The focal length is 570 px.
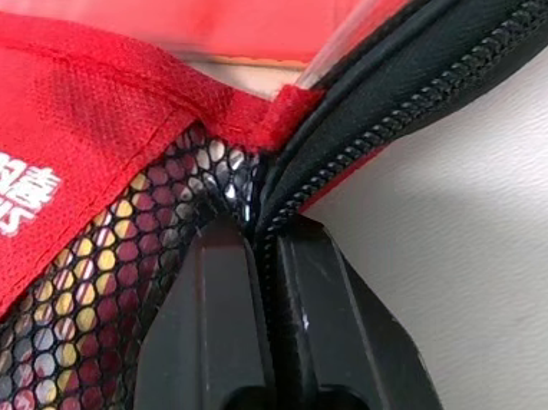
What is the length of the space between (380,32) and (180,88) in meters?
0.039

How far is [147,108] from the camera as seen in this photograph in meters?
0.102

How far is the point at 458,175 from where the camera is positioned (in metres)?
0.113

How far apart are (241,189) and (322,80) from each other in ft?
0.074

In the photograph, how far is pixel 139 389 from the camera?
6.2 centimetres

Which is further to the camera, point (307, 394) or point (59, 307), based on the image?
point (59, 307)

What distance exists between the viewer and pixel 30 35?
11.4 cm

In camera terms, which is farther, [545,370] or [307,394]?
[545,370]

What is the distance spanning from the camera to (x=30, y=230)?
101 millimetres

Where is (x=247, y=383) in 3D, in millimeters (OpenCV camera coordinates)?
(-3, 19, 62)

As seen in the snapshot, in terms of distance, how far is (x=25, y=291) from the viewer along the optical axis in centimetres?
9.8

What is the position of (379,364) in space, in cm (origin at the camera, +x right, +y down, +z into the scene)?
(1.1, 1.8, 6.5)

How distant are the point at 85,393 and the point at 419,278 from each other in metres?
0.063

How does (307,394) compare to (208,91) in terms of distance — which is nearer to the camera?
(307,394)

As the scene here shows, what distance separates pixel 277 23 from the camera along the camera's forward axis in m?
0.112

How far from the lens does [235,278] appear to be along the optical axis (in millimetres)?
75

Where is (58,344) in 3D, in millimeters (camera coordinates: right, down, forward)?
(-36, 24, 93)

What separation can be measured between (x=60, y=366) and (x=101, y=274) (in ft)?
0.054

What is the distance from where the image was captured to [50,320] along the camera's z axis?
95 millimetres

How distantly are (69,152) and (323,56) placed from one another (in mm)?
50

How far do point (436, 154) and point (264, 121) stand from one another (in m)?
0.040
